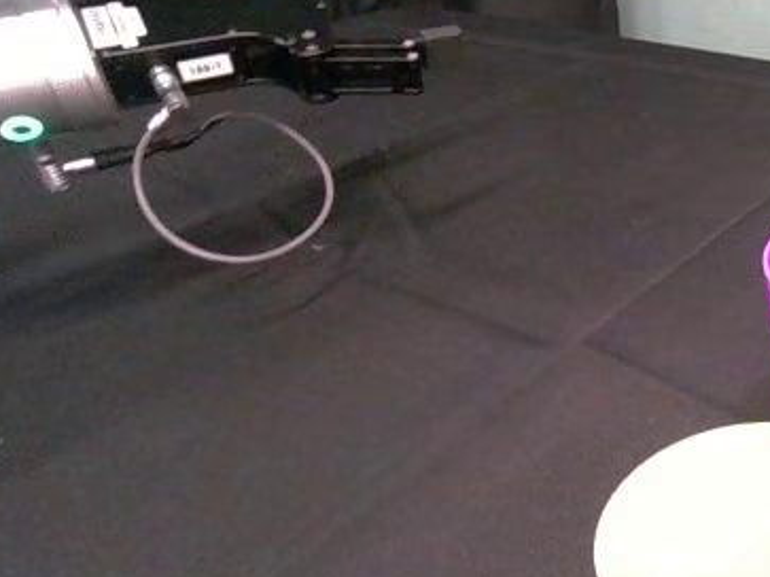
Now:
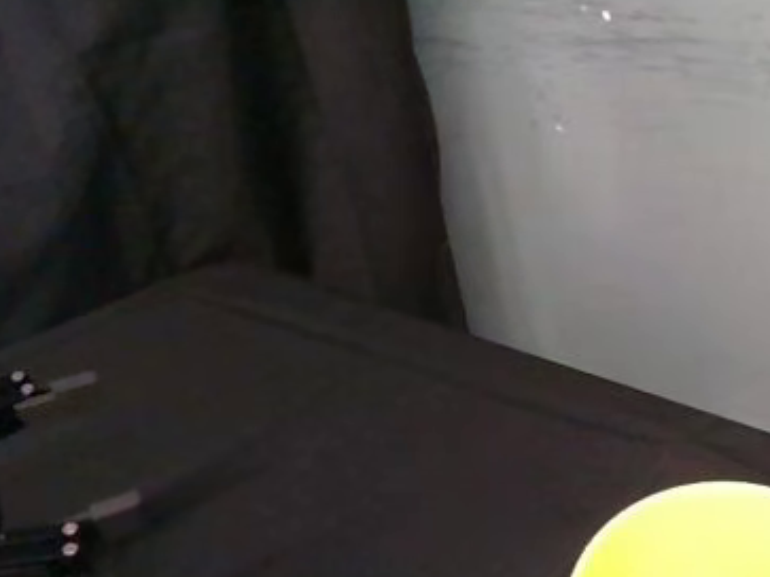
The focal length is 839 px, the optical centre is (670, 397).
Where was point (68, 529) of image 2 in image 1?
[408, 45]
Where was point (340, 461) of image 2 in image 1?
[564, 119]
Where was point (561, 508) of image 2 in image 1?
out of view
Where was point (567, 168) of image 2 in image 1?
out of view
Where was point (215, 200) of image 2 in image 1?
out of view
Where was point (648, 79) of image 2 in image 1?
out of view
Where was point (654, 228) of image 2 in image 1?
out of view
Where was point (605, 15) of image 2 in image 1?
out of view
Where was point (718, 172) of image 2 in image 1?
out of view
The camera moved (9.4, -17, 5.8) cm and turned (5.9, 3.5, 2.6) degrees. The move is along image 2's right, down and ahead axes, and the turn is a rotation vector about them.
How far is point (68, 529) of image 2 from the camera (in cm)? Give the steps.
Same point in image 1: (408, 45)
Lens distortion: small
Without the rotation = (408, 45) rotated by (-5.9, -3.5, -2.6) degrees = (348, 149)
Parallax in y = 149 − 529 = -380 px
Pixels from centre = 149 − 397 = -248 px
Depth = (focal length × move down − pixels from centre × move ahead) / parallax = (839 × (-17) − (-248) × 5.8) / (-380) = (-14263 − (-1438.4)) / (-380) = -12824.6 / (-380) = 33.7 cm
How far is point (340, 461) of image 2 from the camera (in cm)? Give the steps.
Same point in image 1: (564, 119)
Lens distortion: small
Without the rotation = (564, 119) rotated by (-5.9, -3.5, -2.6) degrees = (505, 216)
Parallax in y = 216 − 461 = -245 px
Pixels from centre = 216 − 397 = -181 px
Depth = (focal length × move down − pixels from centre × move ahead) / parallax = (839 × (-17) − (-181) × 5.8) / (-245) = (-14263 − (-1049.8)) / (-245) = -13213.2 / (-245) = 53.9 cm
